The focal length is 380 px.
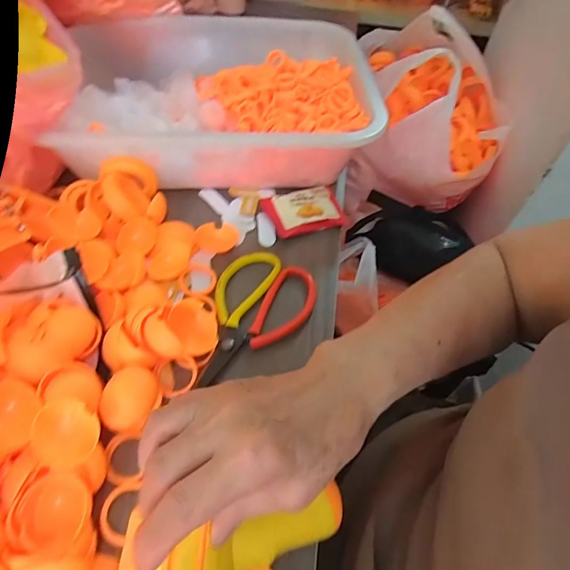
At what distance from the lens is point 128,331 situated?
298 millimetres

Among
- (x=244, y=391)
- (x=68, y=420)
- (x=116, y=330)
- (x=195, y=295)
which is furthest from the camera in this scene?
(x=195, y=295)

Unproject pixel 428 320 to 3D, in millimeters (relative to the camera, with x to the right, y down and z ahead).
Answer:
(95, 23, 256)

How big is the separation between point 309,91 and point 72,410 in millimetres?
384

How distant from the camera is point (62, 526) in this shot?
23.3 cm

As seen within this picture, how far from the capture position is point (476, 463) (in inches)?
7.27

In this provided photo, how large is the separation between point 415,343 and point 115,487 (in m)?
0.221

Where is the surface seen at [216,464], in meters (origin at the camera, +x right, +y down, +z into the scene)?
(-0.029, 0.077, 0.164)

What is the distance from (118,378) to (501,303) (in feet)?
0.901

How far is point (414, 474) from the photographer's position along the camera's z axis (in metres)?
0.276

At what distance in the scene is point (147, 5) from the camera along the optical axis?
0.521m

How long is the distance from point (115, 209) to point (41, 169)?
4.15 inches

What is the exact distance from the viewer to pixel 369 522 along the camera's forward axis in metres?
0.262

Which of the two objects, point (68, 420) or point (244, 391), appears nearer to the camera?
point (244, 391)

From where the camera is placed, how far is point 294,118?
40.4 cm

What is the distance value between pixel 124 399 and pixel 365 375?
0.171 m

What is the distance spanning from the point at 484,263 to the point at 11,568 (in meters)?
0.344

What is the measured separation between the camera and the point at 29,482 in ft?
0.773

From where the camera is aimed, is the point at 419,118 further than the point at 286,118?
Yes

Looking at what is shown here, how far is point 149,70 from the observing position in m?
0.564

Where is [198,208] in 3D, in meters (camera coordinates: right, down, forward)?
(-0.099, -0.088, 0.440)

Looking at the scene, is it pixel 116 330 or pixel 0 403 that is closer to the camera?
pixel 0 403

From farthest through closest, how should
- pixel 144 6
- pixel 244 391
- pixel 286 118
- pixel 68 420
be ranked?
pixel 144 6 > pixel 286 118 > pixel 68 420 > pixel 244 391
